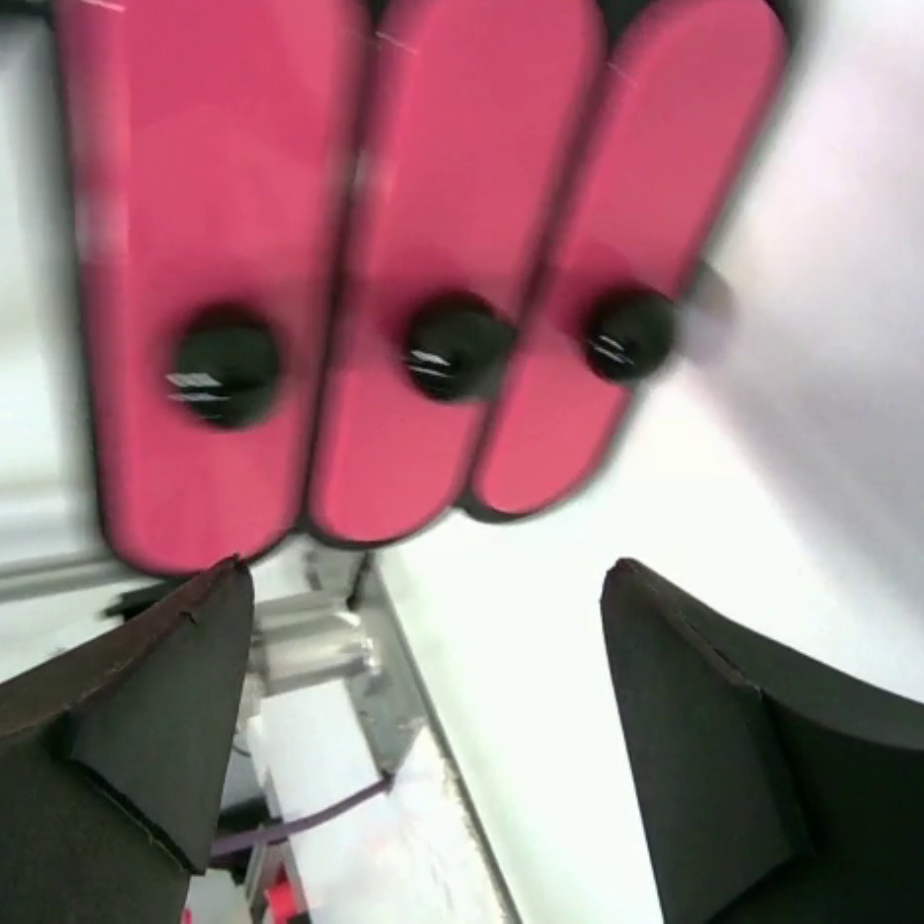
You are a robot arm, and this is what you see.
Q: For my lab report, what is the width of the round black knob located at <224, 380> (cm)?
A: About 2.4 cm.
Q: In this picture, how far from the camera is the round black knob located at <224, 380> (cm)?
A: About 17.3 cm.
